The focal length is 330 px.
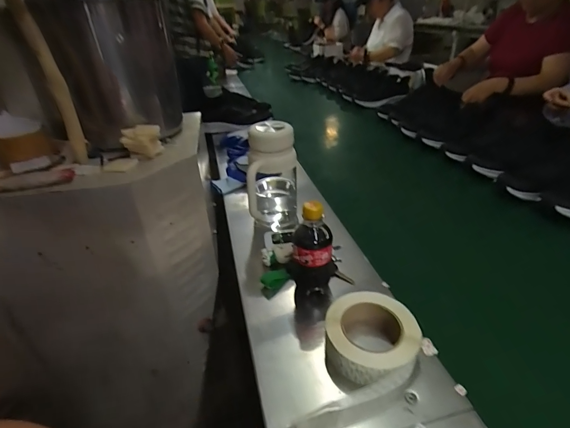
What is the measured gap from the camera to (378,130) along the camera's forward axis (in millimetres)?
1265

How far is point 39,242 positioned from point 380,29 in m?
2.158

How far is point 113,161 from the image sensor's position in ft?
1.932

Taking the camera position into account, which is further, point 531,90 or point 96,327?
point 531,90

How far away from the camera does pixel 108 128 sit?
65.3 cm

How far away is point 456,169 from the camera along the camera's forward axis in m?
0.958

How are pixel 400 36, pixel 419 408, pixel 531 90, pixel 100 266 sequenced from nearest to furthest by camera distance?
pixel 419 408, pixel 100 266, pixel 531 90, pixel 400 36

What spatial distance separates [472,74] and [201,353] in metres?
1.767

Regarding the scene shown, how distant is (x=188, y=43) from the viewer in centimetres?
235.2

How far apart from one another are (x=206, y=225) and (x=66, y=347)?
1.296 ft

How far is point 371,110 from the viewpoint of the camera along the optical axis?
1433 mm

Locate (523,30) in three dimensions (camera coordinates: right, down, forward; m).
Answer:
(1.003, -0.770, 1.384)

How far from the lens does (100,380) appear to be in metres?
0.737

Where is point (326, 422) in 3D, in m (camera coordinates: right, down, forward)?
(0.049, 0.246, 0.389)

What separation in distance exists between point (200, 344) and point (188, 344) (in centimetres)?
3.4

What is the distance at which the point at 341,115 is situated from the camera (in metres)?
1.518

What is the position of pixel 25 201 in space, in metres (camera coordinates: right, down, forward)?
(-0.396, -0.020, 0.502)

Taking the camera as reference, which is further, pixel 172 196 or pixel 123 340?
pixel 123 340

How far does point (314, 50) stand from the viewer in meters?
2.605

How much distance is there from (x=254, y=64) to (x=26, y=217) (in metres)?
2.499

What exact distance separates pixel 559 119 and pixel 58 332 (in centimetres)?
152.0

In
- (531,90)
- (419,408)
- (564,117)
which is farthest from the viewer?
(531,90)

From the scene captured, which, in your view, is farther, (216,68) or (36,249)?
(216,68)
